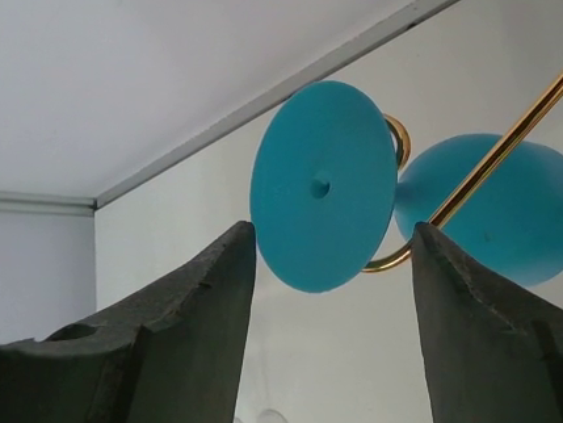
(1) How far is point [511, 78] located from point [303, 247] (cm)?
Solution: About 33.2 cm.
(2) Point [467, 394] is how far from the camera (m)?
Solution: 0.086 m, roughly.
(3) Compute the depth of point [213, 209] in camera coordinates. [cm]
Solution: It's about 73.1 cm away.
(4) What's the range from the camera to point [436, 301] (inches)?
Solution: Estimated at 4.3 in.
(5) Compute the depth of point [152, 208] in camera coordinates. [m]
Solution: 0.849 m from the camera.
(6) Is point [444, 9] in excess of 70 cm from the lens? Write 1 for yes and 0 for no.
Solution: 0
